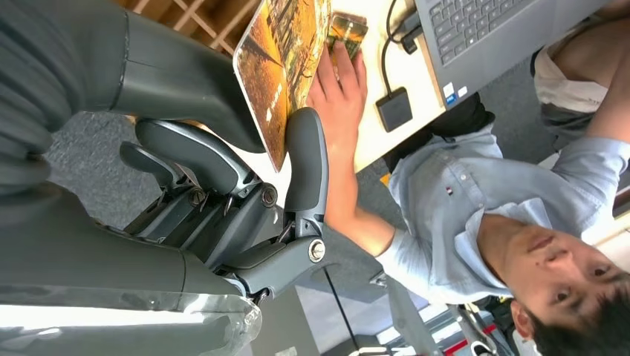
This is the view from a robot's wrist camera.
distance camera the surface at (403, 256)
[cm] It's about 61.1 cm away.
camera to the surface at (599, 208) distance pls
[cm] It's about 50.7 cm away.
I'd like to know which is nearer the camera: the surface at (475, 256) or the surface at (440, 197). That would be the surface at (475, 256).
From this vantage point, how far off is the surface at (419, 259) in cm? Its depth is about 61.2 cm.
